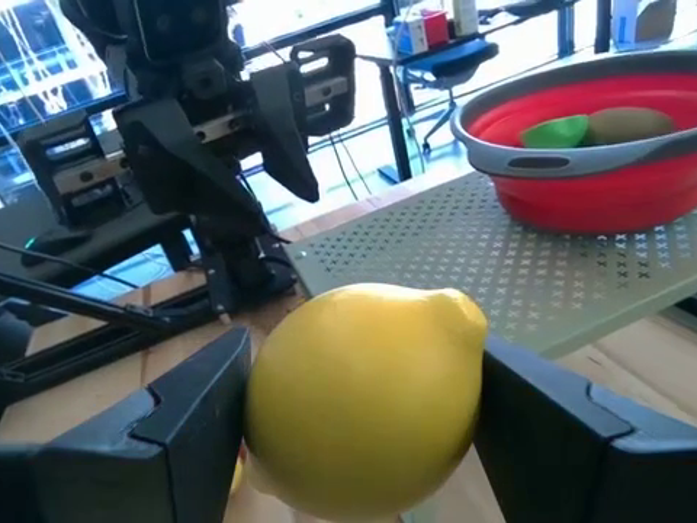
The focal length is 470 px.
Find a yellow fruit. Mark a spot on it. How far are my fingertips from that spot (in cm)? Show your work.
Where the fingertips would meet: at (359, 341), depth ≈ 10.9 cm
Yellow fruit: at (368, 372), depth ≈ 7.6 cm
Forward = object depth − fingertip depth = 7.6 − 10.9 = -3.3 cm
Right of the fingertips ≈ -0.2 cm
Down from the fingertips ≈ 0.0 cm
Straight-line distance = √(forward² + right² + down²) = √((-3.3)² + (-0.2)² + 0.0²) = 3.3 cm
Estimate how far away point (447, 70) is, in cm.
269.1
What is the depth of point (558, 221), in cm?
32.3
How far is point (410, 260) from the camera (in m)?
0.363
